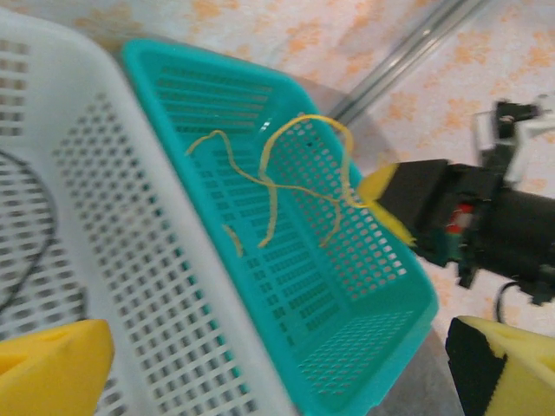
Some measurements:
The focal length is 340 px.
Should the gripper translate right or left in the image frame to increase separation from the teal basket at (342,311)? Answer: Left
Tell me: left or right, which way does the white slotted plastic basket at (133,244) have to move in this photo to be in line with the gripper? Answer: Right
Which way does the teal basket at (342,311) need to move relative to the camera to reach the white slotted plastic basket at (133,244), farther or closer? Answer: Closer
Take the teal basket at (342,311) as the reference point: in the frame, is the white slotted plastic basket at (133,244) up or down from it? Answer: Up
